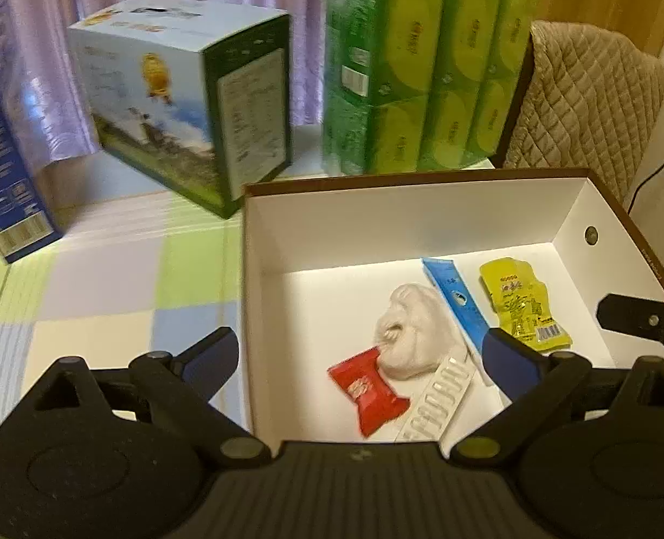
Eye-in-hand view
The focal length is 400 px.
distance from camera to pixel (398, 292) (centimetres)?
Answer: 33.7cm
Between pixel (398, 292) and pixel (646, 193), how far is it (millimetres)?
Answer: 748mm
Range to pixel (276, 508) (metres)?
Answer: 0.050m
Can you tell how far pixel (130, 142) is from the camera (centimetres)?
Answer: 44.9cm
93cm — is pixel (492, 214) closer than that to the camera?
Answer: yes
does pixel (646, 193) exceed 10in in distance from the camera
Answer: yes
